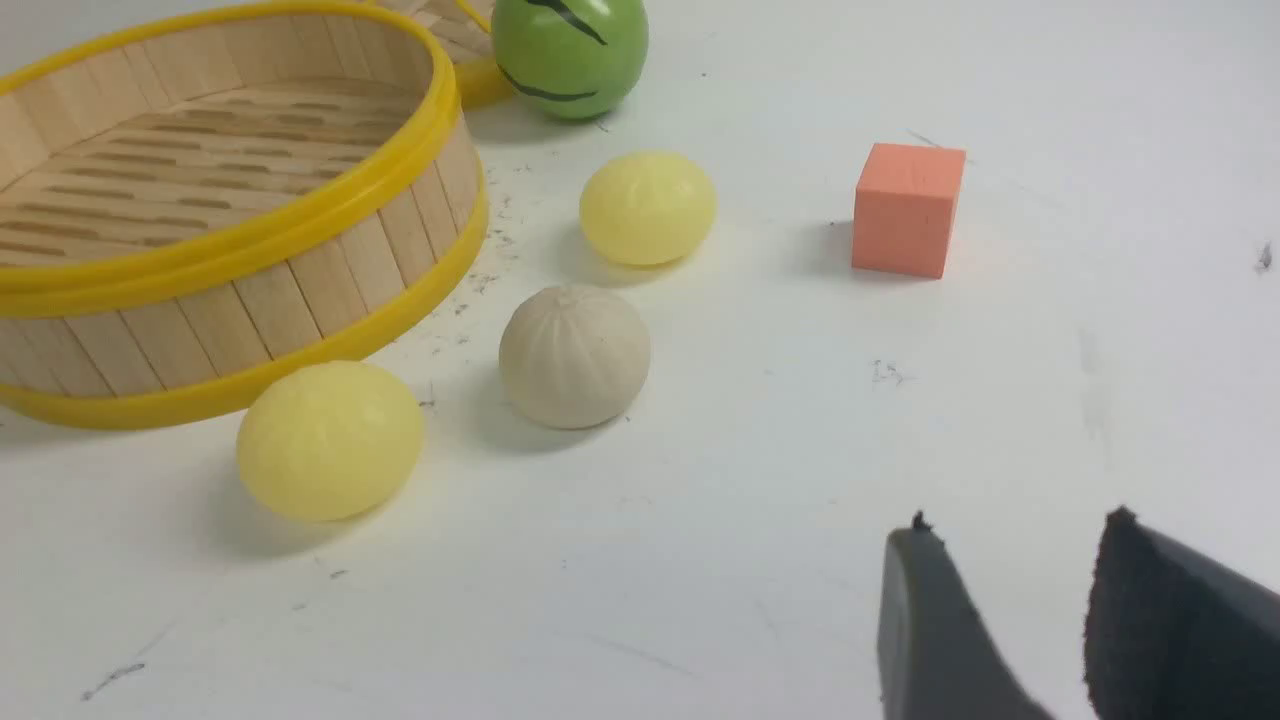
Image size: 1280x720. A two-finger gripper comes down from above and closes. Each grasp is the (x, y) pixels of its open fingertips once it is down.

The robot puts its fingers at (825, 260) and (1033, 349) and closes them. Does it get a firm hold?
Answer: No

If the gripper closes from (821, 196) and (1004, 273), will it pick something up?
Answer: Yes

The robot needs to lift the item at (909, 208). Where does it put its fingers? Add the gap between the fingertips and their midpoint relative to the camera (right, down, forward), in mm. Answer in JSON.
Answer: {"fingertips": [[833, 223], [983, 239]], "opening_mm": 57, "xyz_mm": [96, -56, 354]}

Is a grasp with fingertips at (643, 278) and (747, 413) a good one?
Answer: No

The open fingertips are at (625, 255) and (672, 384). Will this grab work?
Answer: No

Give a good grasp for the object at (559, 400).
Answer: [[473, 446], [688, 332]]

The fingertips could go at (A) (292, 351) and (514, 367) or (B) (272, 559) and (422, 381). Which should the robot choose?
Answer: B

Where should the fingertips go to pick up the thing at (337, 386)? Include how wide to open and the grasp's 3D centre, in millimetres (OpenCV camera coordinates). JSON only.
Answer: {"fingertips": [[224, 521], [454, 406]], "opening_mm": 78, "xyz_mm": [-102, 28, 296]}

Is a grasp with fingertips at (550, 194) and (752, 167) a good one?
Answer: No

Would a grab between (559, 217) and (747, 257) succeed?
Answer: Yes

